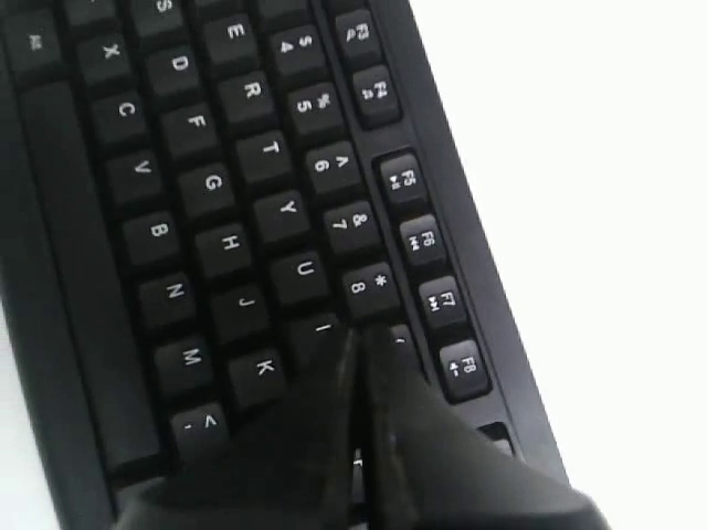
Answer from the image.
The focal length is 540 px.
**how much to move the arm left or right and up or down so it lines up with the keyboard at pixel (234, 187)**
36 mm to the left, 32 mm up

**Estimate how far the long space bar at pixel (108, 356) sits to the left or right of the gripper tips.**
71 mm to the left

**In the direction the gripper is pointing, how far off is the keyboard at pixel (234, 187)?**
59 mm

**Robot, how far forward along the gripper's pointing direction is the long space bar at pixel (108, 356) from your fingertips?**
36 mm

